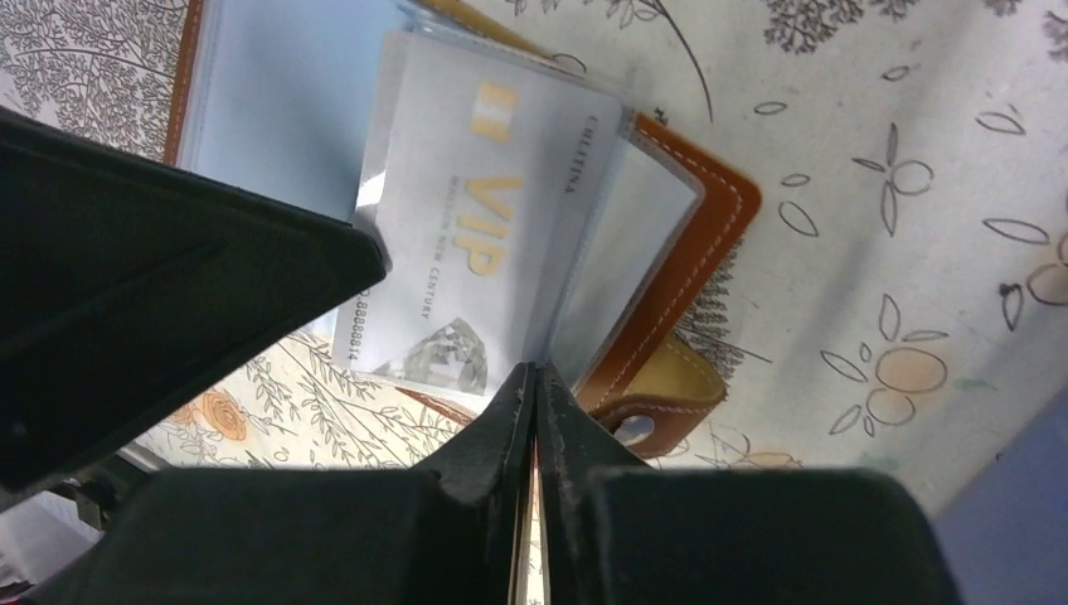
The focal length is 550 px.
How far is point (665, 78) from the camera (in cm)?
11.4
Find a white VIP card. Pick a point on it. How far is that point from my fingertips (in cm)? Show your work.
Where the fingertips would meet: pixel (536, 376), depth ≈ 14.9 cm
White VIP card: pixel (501, 131), depth ≈ 12.6 cm
Ahead = object depth - fingertip depth = 12.6 - 14.9 = -2.3 cm
Right of the fingertips ≈ -0.8 cm
Down from the fingertips ≈ -5.9 cm
Total distance = √(ahead² + right² + down²) = √((-2.3)² + (-0.8)² + (-5.9)²) = 6.4 cm
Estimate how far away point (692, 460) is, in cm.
14.9
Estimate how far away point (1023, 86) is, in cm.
9.2
